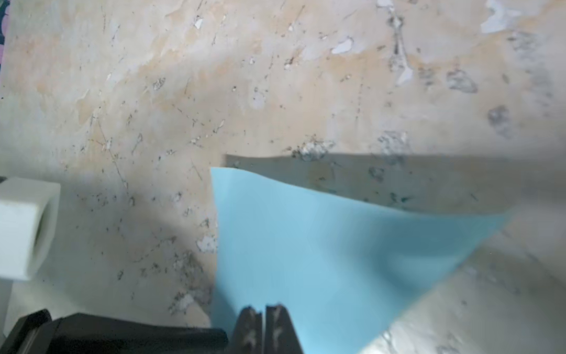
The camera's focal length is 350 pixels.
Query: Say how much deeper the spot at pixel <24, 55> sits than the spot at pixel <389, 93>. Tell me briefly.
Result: 29.2 cm, approximately.
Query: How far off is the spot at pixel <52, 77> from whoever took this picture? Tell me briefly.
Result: Around 36.9 cm.
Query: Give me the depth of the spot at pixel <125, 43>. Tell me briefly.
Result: Around 27.3 cm.
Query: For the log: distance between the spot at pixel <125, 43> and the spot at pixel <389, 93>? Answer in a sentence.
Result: My estimate is 22.8 cm.
